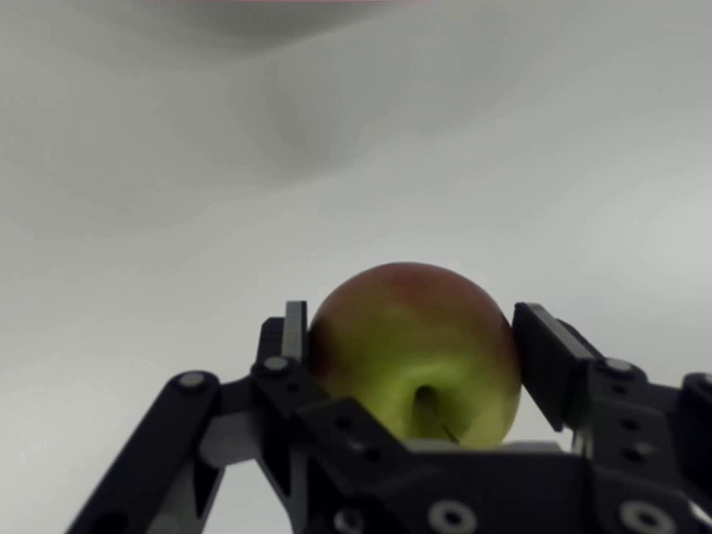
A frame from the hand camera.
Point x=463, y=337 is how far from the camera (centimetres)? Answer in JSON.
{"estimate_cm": 14.0}
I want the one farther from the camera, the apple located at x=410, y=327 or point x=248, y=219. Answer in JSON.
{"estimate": "point x=248, y=219"}
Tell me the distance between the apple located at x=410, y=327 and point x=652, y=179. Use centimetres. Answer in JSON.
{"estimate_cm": 20.8}
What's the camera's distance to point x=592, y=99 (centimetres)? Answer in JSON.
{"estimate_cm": 25.2}
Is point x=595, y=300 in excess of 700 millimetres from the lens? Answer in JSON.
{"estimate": false}
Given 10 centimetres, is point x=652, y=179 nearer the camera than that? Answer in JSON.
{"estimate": false}
